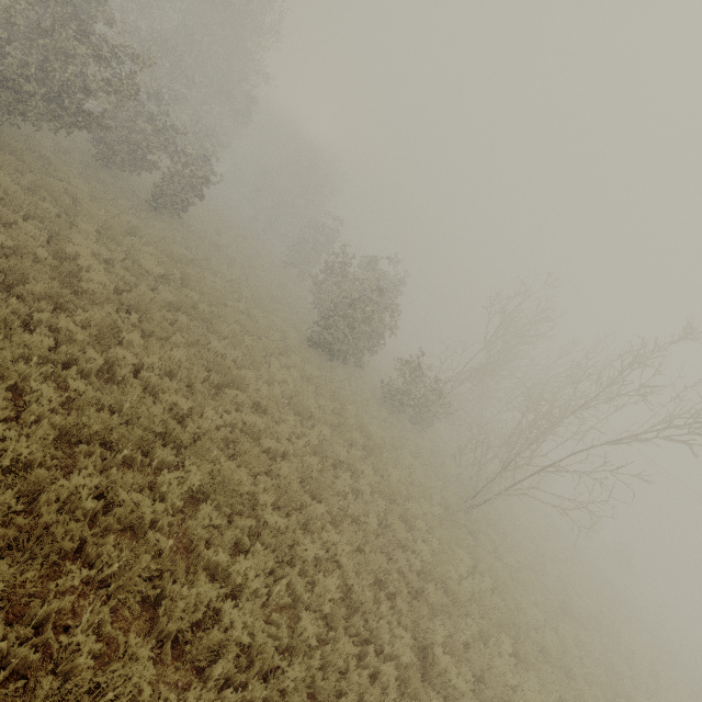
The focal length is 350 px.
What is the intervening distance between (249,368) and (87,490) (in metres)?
6.91

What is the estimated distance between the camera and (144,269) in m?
11.8

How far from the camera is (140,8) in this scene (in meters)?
22.5

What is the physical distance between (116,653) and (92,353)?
4.98 m

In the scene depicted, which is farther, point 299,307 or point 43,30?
point 299,307

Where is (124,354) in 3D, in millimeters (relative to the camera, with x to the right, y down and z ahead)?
(-4714, 80, 7305)

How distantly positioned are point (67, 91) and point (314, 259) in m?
22.8

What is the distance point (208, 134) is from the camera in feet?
84.5

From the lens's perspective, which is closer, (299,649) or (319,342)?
(299,649)

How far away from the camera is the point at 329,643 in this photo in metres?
5.86

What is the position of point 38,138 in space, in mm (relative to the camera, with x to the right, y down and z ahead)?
(-12558, -8541, 14125)

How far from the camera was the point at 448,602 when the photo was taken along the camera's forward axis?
26.8 feet

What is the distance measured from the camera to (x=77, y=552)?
14.3 feet

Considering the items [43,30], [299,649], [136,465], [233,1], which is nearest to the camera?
[299,649]

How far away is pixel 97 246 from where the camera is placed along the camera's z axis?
9875 mm

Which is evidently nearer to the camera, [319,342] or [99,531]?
[99,531]

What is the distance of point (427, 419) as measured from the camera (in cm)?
2170

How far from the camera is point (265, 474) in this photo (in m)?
8.22

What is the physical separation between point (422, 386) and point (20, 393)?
16.9m

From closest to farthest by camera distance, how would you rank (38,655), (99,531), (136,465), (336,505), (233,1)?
1. (38,655)
2. (99,531)
3. (136,465)
4. (336,505)
5. (233,1)
